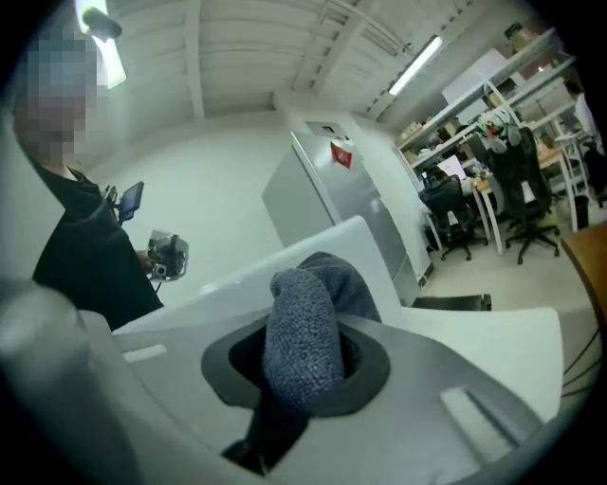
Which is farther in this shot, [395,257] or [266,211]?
[266,211]

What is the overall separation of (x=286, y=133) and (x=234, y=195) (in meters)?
0.981

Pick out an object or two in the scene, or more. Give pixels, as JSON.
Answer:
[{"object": "grey-blue cloth", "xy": [304, 322]}]

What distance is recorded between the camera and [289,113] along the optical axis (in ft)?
4.236

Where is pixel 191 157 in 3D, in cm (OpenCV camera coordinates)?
(-106.0, -76.6, 103.9)

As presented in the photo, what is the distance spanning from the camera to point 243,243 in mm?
1048

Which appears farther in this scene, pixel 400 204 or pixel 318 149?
pixel 400 204

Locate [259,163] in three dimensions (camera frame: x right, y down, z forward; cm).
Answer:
(-41.6, -71.2, 123.2)

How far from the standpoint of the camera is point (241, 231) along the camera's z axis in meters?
1.064

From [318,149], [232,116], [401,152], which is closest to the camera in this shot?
[318,149]

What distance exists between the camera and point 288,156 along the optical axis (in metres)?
0.659

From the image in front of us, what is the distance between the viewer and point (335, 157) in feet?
2.213

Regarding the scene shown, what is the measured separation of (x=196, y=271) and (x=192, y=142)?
1276 mm

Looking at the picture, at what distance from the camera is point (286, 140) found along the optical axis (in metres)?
1.386

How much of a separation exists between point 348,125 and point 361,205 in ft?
5.050

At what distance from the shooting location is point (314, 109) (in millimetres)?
1371

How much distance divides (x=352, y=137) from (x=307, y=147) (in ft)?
4.226

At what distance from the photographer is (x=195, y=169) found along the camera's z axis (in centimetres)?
103.6
